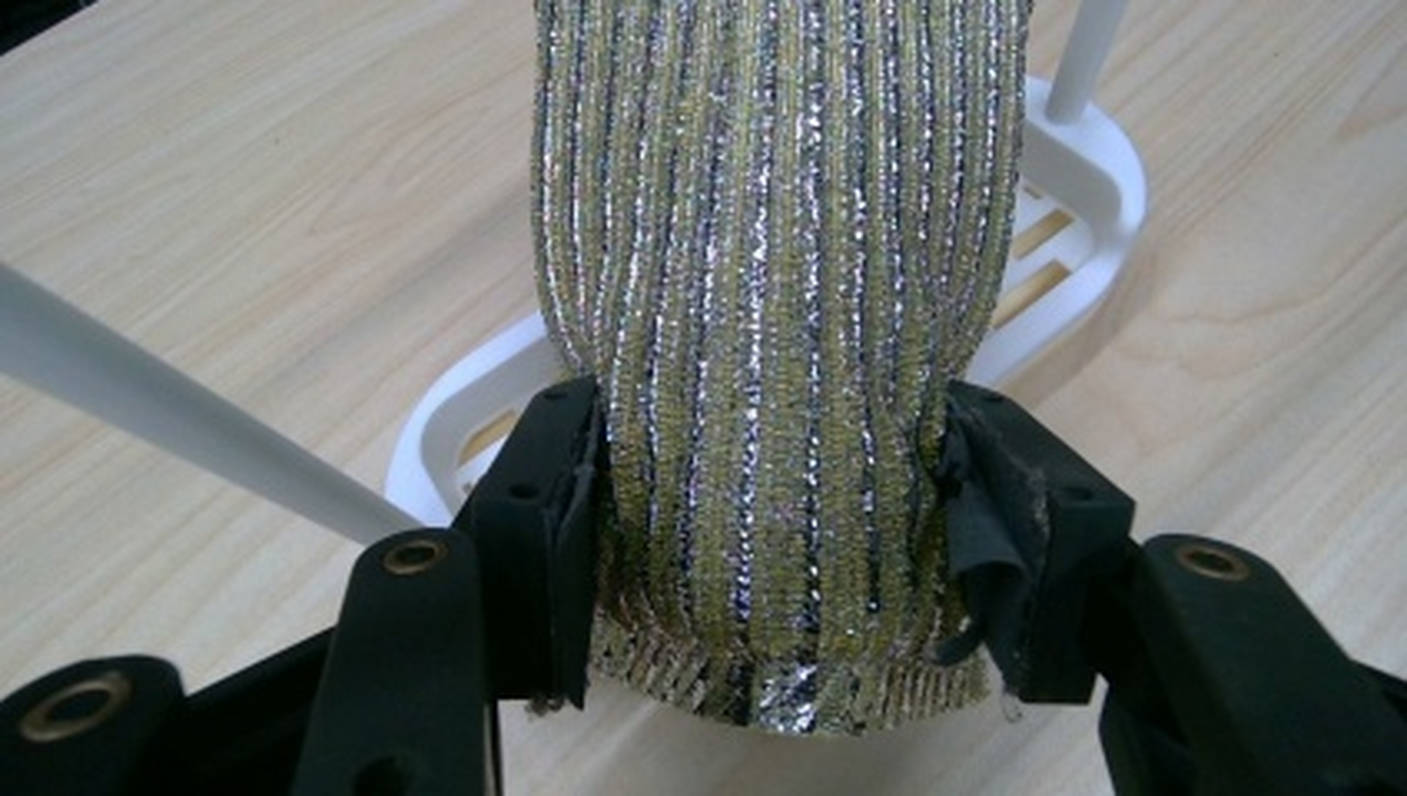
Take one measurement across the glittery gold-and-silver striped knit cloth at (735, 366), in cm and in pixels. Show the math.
Real size ≈ 5.5 cm
Edge pixels: (569, 366), (963, 366)
Size in pixels = 963 − 569 = 394 px
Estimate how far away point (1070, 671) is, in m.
0.076
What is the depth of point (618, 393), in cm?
9.2
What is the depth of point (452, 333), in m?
0.182
